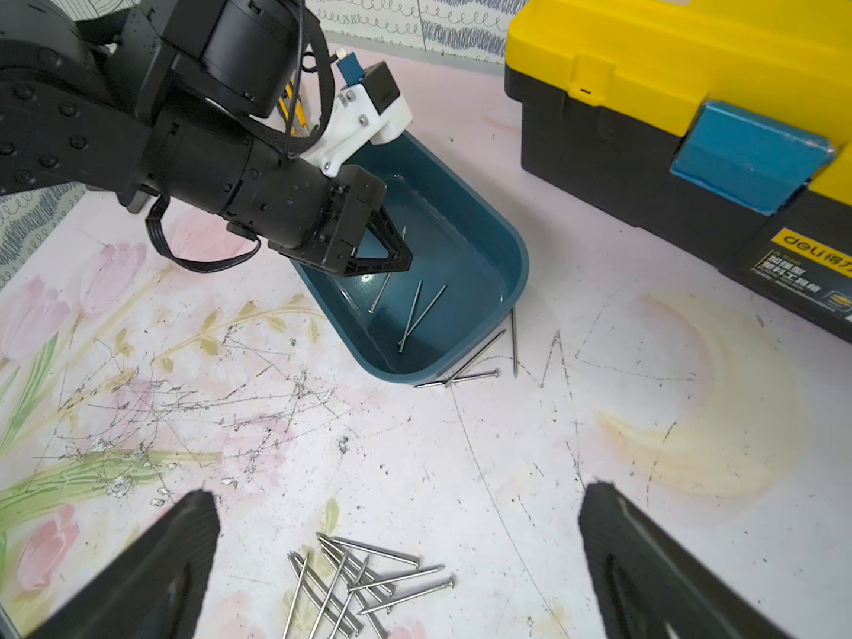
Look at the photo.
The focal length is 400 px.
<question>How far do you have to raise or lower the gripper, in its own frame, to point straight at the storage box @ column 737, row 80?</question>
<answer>You'd move 82 millimeters up.</answer>
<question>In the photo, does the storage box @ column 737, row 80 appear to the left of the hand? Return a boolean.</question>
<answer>false</answer>
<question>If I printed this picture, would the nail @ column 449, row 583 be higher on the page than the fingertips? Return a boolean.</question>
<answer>False.</answer>
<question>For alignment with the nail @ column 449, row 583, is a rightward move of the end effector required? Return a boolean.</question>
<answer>true</answer>
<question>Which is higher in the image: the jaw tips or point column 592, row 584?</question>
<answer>In the image, the jaw tips appear higher than point column 592, row 584.</answer>
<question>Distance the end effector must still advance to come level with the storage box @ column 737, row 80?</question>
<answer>185 millimeters forward.</answer>
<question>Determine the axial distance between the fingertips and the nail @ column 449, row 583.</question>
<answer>Estimated 108 millimeters.</answer>
